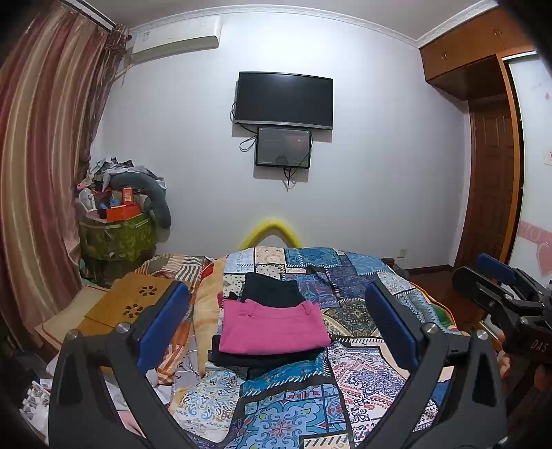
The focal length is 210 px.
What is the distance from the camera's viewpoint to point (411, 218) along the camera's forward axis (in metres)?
1.730

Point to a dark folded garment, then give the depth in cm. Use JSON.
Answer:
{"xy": [262, 361], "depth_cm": 40.6}

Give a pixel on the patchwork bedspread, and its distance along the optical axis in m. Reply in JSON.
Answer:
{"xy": [345, 373], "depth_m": 0.313}

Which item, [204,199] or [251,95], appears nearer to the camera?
[251,95]

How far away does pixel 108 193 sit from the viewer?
1255mm

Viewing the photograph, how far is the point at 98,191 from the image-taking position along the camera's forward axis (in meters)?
1.250

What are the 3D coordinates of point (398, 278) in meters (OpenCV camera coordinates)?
(0.497, 0.226, 0.745)

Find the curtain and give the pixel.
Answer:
[38,173]

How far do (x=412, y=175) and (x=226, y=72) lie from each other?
5.991 feet

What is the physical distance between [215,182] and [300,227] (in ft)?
2.468

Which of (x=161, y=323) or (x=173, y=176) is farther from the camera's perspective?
(x=173, y=176)

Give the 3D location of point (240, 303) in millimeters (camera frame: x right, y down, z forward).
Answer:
(-99, 220, 543)

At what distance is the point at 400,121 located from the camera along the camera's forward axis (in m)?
1.501

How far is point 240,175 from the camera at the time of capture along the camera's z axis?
1.566m

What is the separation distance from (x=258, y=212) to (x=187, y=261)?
0.750 m

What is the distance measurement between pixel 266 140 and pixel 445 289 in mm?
2166

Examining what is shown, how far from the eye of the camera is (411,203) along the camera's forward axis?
1695mm

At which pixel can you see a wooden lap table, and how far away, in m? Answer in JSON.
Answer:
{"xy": [135, 304], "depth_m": 0.594}

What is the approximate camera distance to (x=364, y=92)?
1.430 metres

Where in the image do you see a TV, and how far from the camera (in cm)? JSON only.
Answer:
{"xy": [284, 98], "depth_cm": 136.7}

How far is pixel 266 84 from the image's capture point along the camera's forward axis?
4.370 feet

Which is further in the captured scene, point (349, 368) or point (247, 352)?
point (247, 352)
